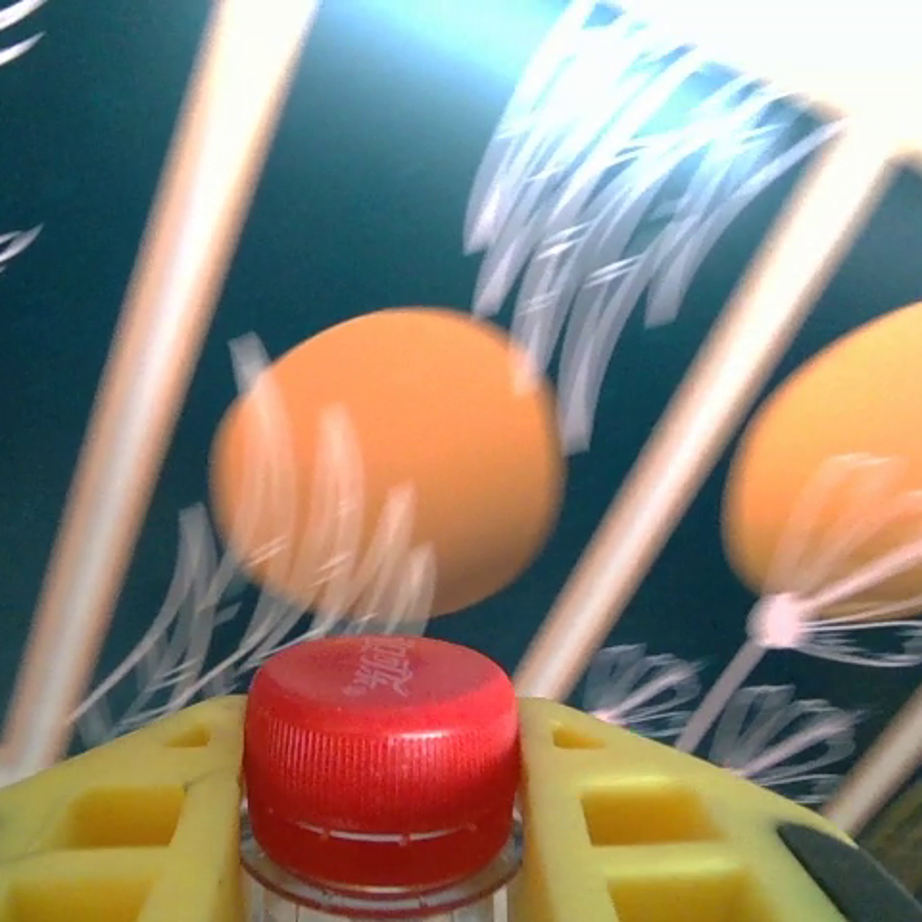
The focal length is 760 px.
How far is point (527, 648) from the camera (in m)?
0.577
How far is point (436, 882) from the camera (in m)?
0.073
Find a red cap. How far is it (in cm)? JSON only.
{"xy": [381, 763], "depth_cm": 7.1}
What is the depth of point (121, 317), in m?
0.445
